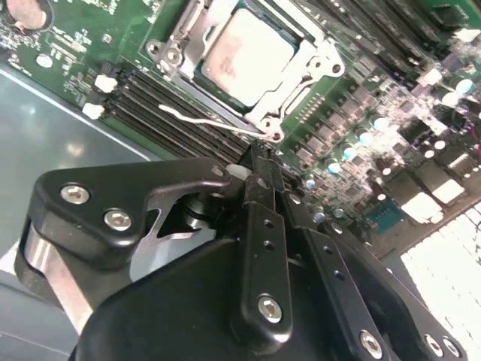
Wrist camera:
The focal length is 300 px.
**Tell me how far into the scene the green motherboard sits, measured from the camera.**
7.3 inches

